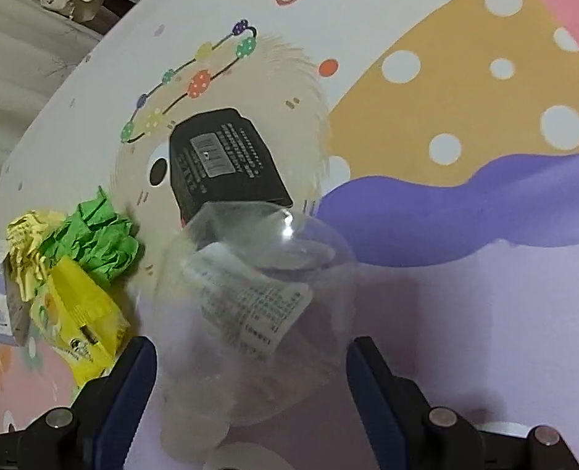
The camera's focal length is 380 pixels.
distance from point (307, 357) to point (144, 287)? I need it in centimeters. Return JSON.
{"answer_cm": 11.9}
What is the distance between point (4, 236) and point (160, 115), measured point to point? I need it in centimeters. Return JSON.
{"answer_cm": 35.2}
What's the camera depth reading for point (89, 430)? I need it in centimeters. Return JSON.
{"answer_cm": 6.6}
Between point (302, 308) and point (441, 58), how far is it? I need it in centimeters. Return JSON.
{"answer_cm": 11.2}
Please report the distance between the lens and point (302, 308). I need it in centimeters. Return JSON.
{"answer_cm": 11.7}
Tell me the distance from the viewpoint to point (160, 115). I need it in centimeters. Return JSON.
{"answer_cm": 22.9}
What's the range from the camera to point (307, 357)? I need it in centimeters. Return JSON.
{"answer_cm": 12.2}
